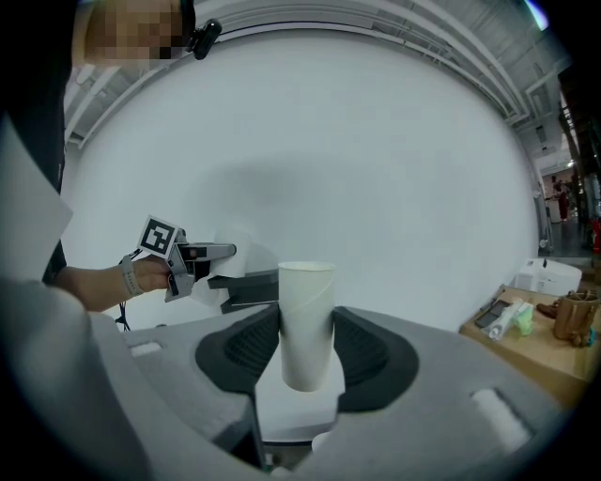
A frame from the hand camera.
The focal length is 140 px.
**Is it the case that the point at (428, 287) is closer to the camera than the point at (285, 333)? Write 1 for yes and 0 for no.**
0

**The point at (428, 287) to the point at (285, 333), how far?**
541 mm

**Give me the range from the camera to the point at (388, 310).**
372 mm

